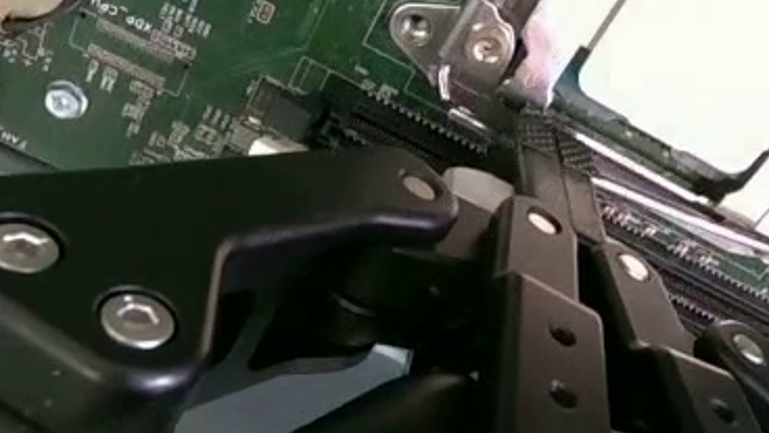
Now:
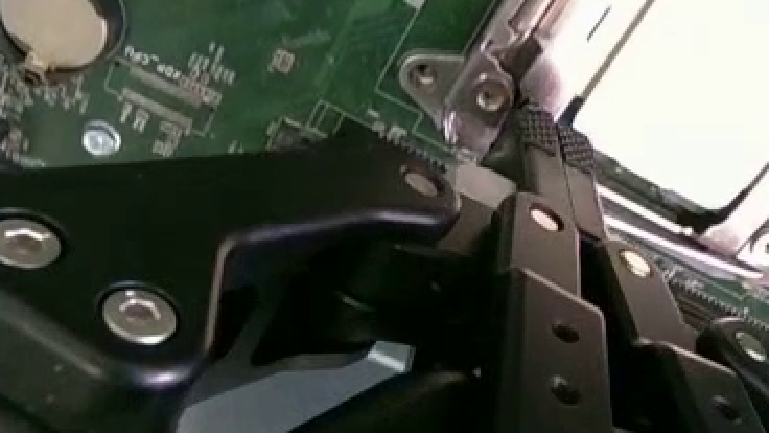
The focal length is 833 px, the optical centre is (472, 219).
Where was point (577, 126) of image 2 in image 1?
[583, 86]
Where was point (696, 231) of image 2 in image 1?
[712, 199]
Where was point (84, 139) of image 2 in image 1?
[47, 99]
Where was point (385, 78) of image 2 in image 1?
[374, 30]
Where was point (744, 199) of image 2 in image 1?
[765, 163]
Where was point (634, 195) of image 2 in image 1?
[645, 161]
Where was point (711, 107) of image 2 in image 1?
[729, 58]
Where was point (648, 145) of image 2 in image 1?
[661, 101]
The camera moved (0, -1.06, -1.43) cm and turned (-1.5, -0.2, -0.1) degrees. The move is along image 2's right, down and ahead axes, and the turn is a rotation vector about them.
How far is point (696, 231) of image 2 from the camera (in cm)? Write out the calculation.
Match in image 1: (712, 199)
Lens distortion: small
Without the rotation = (712, 199) rotated by (1.5, 0.2, 0.1) degrees = (715, 178)
Shift in y = 178 - 231 = -53 px
Pixels from centre = 178 - 219 = -41 px
Depth = (focal length * move down - pixels from centre * move ahead) / shift = (833 * (-1.06) - (-41) * (-1.43)) / (-53) = (-882.98 - 58.63) / (-53) = -941.61 / (-53) = 17.8 cm
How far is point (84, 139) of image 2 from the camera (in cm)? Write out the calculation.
Match in image 1: (47, 99)
Lens distortion: small
Without the rotation = (47, 99) rotated by (1.5, 0.2, 0.1) degrees = (49, 76)
Shift in y = 76 - 139 = -63 px
Pixels from centre = 76 - 219 = -143 px
Depth = (focal length * move down - pixels from centre * move ahead) / shift = (833 * (-1.06) - (-143) * (-1.43)) / (-63) = (-882.98 - 204.49) / (-63) = -1087.47 / (-63) = 17.3 cm
